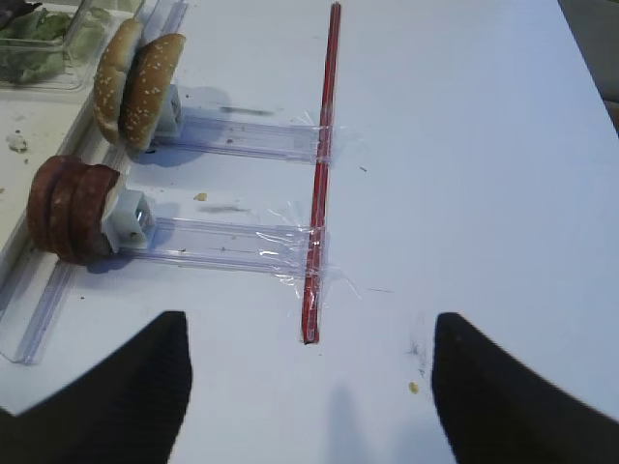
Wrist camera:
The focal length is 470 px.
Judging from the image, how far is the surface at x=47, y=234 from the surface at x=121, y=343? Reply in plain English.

My estimate is 7.9 centimetres.

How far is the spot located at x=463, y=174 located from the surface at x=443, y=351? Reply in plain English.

My estimate is 30.9 centimetres.

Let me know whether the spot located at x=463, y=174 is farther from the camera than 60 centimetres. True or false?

False

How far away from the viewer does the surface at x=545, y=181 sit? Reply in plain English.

39.7 centimetres or so.

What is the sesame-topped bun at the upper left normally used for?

Making a burger or sandwich

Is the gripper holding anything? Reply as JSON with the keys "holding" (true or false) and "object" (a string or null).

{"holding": false, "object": null}

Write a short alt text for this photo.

Burger buns and brown patties on a white table

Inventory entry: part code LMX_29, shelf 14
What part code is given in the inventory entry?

LMX_29

